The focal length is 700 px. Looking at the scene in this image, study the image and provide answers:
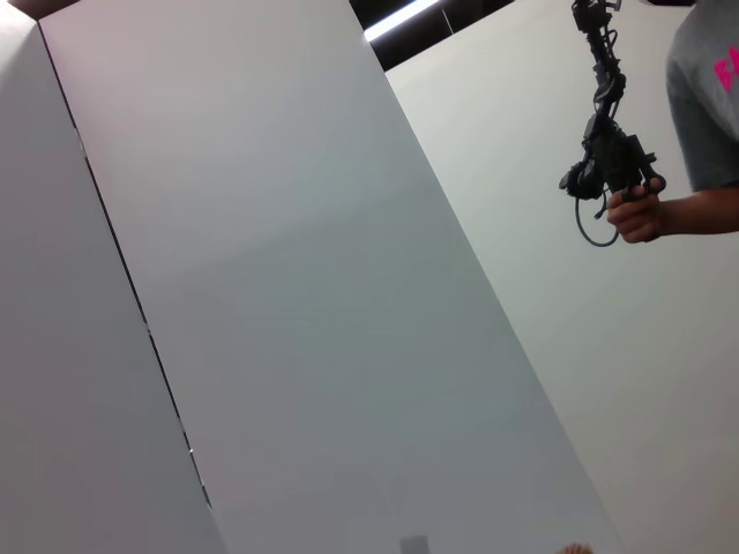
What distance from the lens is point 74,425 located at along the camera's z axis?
71.7 cm

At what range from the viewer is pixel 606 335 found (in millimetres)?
2384

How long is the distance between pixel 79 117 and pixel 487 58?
2.311m

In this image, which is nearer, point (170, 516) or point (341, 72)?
point (170, 516)

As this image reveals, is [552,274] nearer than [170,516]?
No

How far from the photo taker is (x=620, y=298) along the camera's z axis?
94.28 inches

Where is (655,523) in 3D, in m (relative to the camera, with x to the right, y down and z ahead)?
(0.905, 0.752, 2.194)

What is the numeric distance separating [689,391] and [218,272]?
1842 mm

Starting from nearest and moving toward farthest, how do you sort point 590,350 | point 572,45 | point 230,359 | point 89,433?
point 89,433 → point 230,359 → point 590,350 → point 572,45

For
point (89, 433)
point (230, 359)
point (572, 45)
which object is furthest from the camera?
point (572, 45)

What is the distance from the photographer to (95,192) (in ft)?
3.115

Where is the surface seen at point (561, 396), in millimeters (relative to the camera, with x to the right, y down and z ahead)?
(678, 395, 2398)

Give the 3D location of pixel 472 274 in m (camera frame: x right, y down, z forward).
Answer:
(0.136, -0.008, 0.863)

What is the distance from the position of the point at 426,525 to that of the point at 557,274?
183.6 centimetres

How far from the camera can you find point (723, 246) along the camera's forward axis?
231.3cm

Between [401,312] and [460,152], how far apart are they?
6.942ft

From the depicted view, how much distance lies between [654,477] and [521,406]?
5.405 feet

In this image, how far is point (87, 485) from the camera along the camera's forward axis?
0.693m

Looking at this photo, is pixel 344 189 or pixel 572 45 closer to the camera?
pixel 344 189

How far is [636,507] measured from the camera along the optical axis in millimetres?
2227

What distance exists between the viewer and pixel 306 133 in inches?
36.60

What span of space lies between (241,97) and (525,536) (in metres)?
0.656

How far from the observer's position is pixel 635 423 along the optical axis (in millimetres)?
2282
